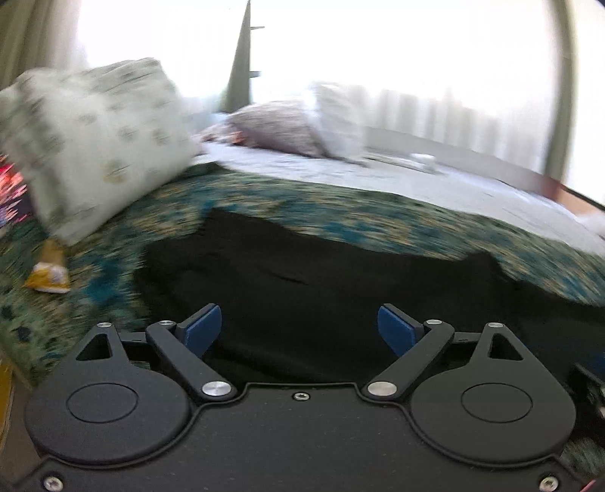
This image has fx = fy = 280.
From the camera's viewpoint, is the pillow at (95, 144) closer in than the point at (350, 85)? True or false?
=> True.
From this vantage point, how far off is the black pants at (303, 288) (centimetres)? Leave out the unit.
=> 24.0
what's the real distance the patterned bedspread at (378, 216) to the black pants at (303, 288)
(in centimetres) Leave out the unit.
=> 31.3
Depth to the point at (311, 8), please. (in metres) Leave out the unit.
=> 1.377
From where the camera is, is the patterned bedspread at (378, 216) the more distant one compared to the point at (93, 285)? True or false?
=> True.
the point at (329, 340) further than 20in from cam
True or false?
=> False.
